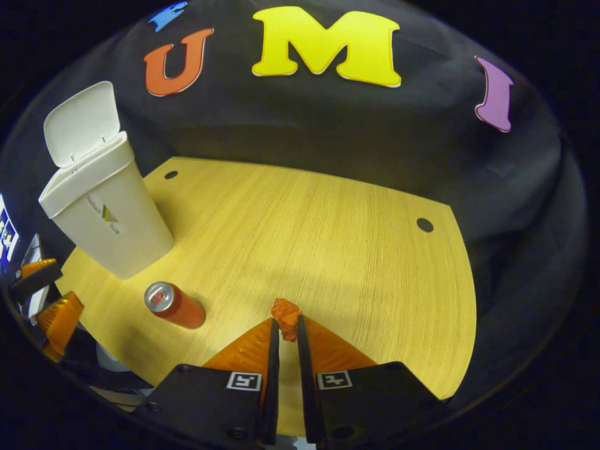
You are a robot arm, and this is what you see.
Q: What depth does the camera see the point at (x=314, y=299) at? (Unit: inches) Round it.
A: Seen from the camera, the point at (x=314, y=299) lies at a depth of 13 inches.
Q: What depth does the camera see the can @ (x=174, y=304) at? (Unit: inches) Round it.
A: Seen from the camera, the can @ (x=174, y=304) lies at a depth of 8 inches.
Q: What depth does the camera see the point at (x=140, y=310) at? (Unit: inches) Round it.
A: Seen from the camera, the point at (x=140, y=310) lies at a depth of 11 inches.
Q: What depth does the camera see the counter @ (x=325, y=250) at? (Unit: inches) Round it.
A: Seen from the camera, the counter @ (x=325, y=250) lies at a depth of 16 inches.
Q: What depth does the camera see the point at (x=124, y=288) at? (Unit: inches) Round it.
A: Seen from the camera, the point at (x=124, y=288) lies at a depth of 12 inches.
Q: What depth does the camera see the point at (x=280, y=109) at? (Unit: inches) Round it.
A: Seen from the camera, the point at (x=280, y=109) lies at a depth of 17 inches.
